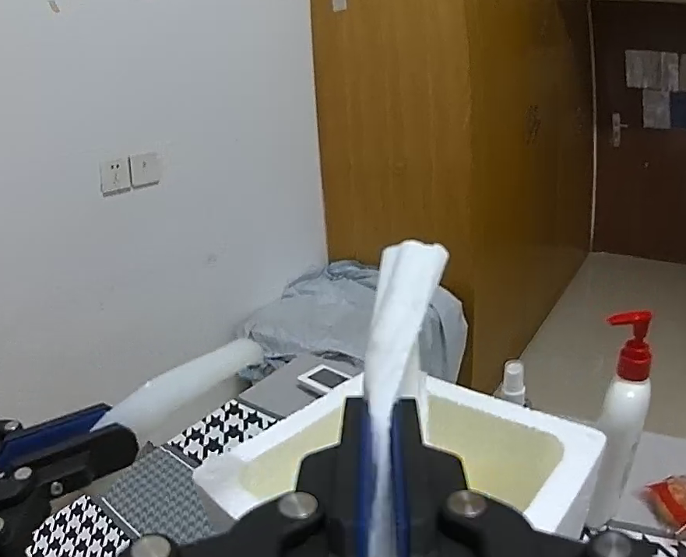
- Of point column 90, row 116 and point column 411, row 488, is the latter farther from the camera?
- No
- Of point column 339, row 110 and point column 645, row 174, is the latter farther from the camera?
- Yes
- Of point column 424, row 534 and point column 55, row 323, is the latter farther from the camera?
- Yes
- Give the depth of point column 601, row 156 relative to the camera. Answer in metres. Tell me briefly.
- The distance from the camera to point column 601, row 156 is 3.229 m.
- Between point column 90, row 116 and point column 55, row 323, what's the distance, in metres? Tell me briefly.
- Point column 90, row 116 and point column 55, row 323 are 0.505 m apart.
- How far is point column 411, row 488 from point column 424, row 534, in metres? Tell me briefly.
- Point column 424, row 534 lies at a distance from point column 411, row 488 of about 0.012 m.
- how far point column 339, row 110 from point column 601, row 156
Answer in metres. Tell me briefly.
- The 3D distance between point column 339, row 110 and point column 601, row 156 comes to 2.623 m.
